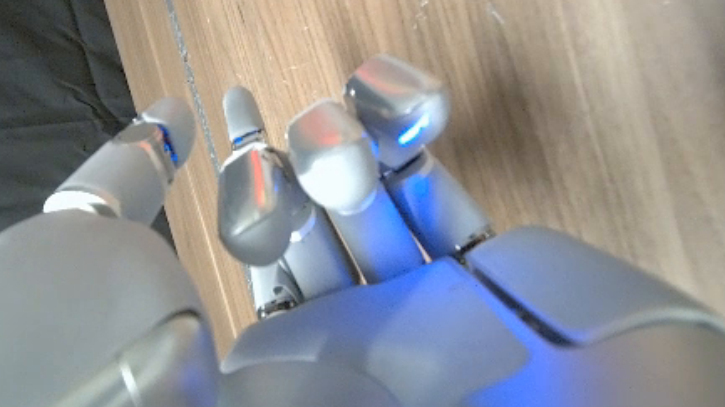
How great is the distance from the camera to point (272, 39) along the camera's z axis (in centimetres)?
27.1

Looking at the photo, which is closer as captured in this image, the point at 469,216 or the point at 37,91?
the point at 469,216

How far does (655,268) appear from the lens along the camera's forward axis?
157 millimetres

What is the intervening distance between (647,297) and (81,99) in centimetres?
70.5

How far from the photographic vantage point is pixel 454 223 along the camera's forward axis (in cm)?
9.5

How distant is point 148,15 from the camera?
1.398ft

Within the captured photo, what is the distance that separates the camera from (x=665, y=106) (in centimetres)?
14.2

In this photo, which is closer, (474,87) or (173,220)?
(474,87)

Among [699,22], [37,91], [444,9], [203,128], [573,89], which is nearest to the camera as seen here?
[699,22]

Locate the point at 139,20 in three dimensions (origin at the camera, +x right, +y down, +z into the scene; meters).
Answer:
(-0.301, -0.230, 0.453)

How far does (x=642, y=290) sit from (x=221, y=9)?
338 mm

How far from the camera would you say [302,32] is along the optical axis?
24.7 cm

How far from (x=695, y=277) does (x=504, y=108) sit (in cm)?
8.1

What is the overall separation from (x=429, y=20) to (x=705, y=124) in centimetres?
10.4

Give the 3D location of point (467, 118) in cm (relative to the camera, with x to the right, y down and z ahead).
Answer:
(4.7, -3.7, 18.8)

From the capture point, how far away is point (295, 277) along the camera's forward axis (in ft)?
0.340

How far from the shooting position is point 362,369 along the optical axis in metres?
0.066

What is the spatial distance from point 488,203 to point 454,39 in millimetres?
72

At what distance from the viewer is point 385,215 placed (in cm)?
9.6

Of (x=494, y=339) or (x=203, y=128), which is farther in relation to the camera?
(x=203, y=128)

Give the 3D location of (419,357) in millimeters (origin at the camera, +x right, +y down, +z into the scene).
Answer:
(9, 23, 66)

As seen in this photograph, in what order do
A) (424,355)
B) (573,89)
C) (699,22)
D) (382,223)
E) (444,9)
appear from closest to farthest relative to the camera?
(424,355) < (382,223) < (699,22) < (573,89) < (444,9)

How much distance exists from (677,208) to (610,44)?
0.181 feet
